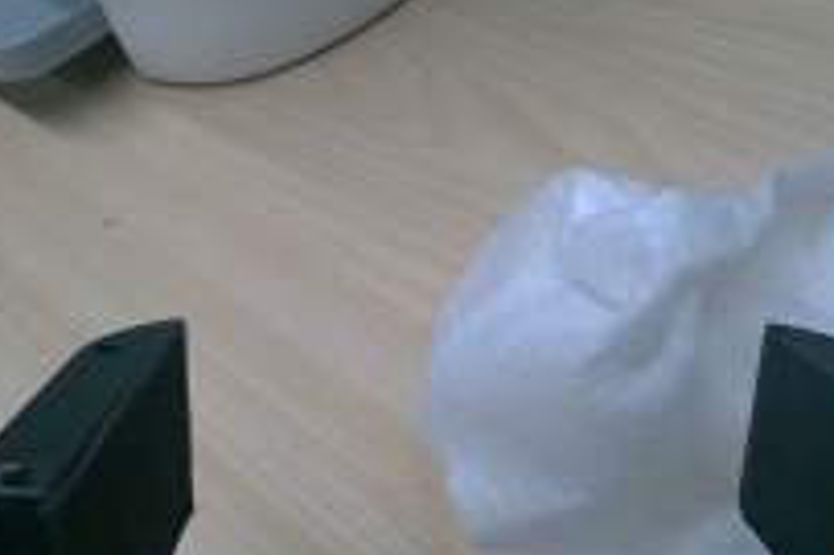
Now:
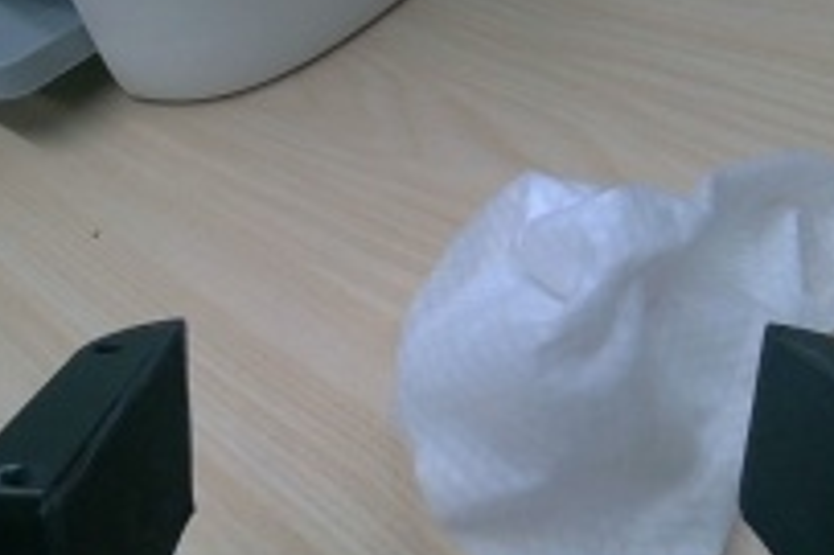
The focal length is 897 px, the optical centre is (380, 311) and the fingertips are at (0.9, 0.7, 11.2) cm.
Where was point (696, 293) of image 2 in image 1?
[749, 300]
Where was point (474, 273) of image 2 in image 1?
[512, 274]
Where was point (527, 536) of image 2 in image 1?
out of view
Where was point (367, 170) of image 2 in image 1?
[395, 160]
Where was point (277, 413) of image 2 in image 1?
[299, 417]
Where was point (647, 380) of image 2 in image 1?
[698, 394]
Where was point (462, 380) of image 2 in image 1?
[500, 390]
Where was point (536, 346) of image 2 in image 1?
[584, 358]
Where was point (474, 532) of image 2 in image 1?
[509, 552]
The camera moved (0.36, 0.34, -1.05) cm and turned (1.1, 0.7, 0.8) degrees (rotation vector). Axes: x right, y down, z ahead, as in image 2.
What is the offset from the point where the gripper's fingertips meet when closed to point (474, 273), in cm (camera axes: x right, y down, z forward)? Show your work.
Same point in image 1: (512, 274)
Lens distortion: small
With the camera's turn undone = (512, 274) rotated by (-1.1, -0.7, -0.8) degrees = (500, 290)
Parallax in x = 500 - 474 = 26 px
Pixels from centre = 500 - 380 = 120 px
Depth = (focal length · move right - pixels from centre · move ahead) / parallax = (897 · 0.36 - 120 · (-1.05)) / 26 = (322.92 - (-126)) / 26 = 448.92 / 26 = 17.3 cm
Right of the camera = (x - centre x) · depth / focal length = (474 - 380) · 17.3 / 897 = 1.8 cm
Down from the camera = (y - centre y) · depth / focal length = (273 - 311) · 17.3 / 897 = -0.7 cm
From the fingertips = (right, down, depth) - fingertips = (1.8, -0.7, 17.3) - (0.9, 0.7, 11.2) = (0.9, -1.4, 6.1) cm
Is that point where the fingertips would close? no
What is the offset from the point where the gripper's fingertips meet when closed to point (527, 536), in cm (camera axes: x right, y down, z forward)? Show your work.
Same point in image 1: out of view, so can't triangulate
Depth by eye ≈ 15.4 cm
Right of the camera = (x - centre x) · depth / focal length = (527 - 380) · 15.4 / 897 = 2.5 cm
Down from the camera = (y - centre y) · depth / focal length = (536 - 311) · 15.4 / 897 = 3.9 cm
From the fingertips = (right, down, depth) - fingertips = (2.5, 3.9, 15.4) - (0.9, 0.7, 11.2) = (1.6, 3.2, 4.2) cm
Is that point where the fingertips would close? no
